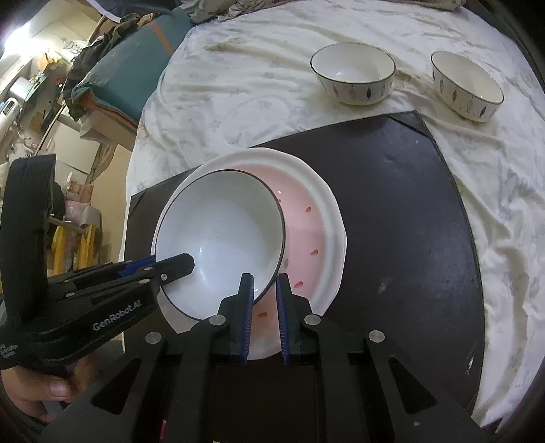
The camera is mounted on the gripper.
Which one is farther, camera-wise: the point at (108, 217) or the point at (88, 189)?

point at (88, 189)

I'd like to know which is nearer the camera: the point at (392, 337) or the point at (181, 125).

point at (392, 337)

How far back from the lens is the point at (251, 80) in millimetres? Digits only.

316

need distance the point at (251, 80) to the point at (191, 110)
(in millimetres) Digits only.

131

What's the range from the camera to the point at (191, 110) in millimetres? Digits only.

353

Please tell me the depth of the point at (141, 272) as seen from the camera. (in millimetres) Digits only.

121

